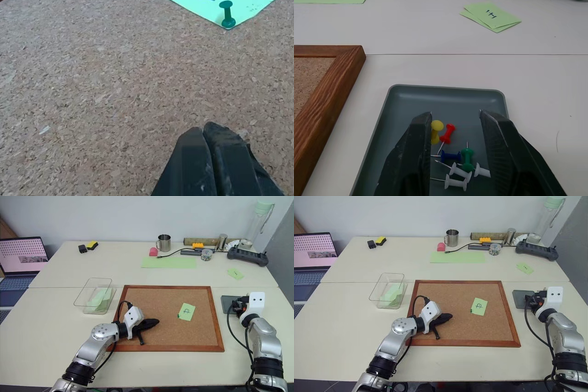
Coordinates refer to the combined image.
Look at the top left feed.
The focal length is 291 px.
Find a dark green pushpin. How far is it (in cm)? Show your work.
Location: (227, 13)
Endpoints: (225, 1), (229, 28)
Apparent span = √((229 − 225)² + (28 − 1)²) = 27 px
Physical span ≈ 1.5 cm
Depth = focal length × physical span / apparent span = 291 × 1.5 / 27 = 16.2 cm
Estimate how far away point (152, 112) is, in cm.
11.7
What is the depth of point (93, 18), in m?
0.168
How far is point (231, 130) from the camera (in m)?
0.107
